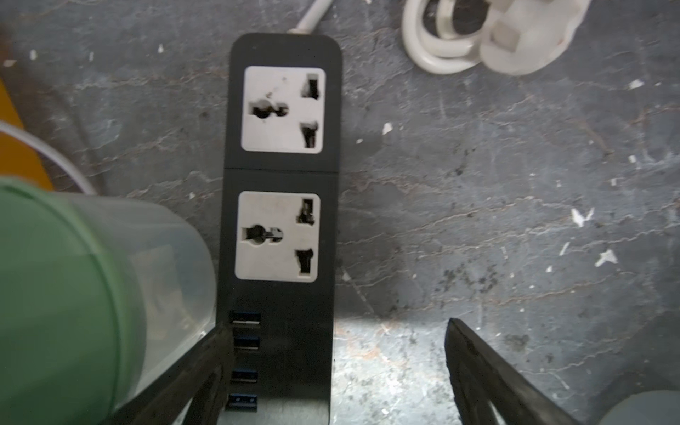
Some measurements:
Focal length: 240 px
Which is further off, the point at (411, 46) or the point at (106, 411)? The point at (411, 46)
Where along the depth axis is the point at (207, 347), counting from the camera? 0.078m
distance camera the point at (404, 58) 0.130m
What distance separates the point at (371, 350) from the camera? 0.124m
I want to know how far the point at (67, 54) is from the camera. 0.132m
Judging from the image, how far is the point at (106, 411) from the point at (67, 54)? 0.172m
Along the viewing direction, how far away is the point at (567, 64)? 0.129m
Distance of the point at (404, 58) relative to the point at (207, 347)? 0.151m
